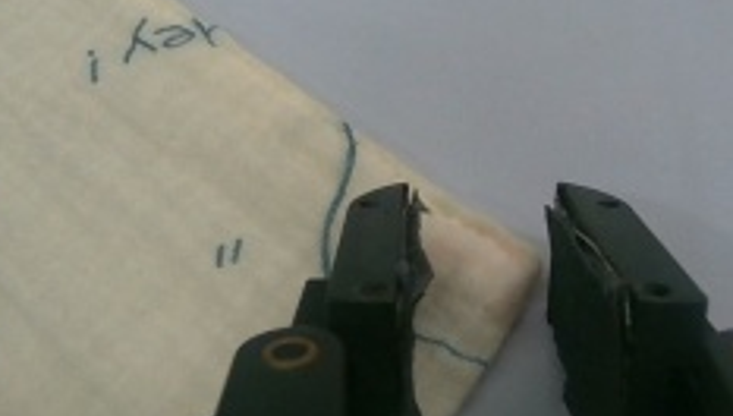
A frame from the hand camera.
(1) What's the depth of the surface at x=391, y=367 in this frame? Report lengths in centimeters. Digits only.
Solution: 7.5
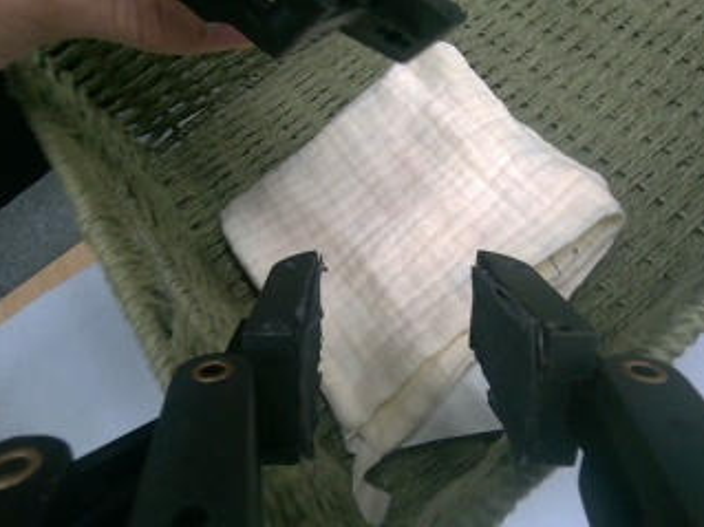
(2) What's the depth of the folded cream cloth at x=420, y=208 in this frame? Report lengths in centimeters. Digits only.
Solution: 21.8
